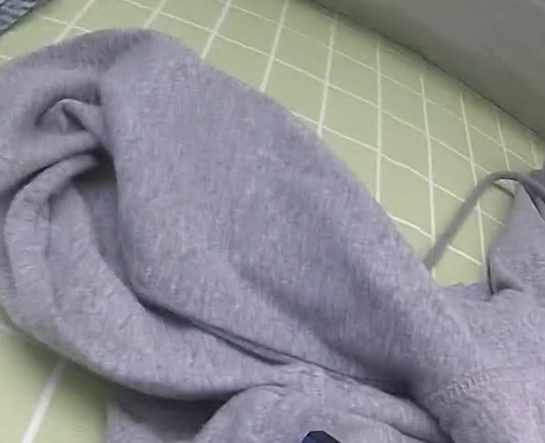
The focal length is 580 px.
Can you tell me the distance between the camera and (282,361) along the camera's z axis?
0.597 ft

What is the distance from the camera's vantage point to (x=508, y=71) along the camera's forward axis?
0.426m

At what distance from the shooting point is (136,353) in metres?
0.165

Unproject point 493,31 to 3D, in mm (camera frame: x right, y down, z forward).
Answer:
(169, -142, 398)

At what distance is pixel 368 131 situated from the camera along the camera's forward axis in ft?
1.178

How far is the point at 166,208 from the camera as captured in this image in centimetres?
19.3

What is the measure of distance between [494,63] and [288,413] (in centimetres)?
36.0

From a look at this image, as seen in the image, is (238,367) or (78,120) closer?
(238,367)

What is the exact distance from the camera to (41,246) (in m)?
0.187

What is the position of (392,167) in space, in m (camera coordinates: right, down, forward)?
(0.073, -0.033, 0.348)

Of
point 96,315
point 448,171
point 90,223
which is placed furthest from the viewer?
point 448,171

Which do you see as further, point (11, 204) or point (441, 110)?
point (441, 110)

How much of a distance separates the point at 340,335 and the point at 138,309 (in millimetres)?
66

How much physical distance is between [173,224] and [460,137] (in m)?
0.286

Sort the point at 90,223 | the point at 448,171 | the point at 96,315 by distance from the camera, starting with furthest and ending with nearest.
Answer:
the point at 448,171
the point at 90,223
the point at 96,315

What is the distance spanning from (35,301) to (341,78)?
0.906ft

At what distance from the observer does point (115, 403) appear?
0.186 meters

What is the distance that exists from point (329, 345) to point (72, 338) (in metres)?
0.083

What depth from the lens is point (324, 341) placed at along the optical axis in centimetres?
19.0

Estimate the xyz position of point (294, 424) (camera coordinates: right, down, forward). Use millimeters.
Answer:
(8, 59, 165)

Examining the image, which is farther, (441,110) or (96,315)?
(441,110)

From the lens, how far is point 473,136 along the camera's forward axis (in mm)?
422
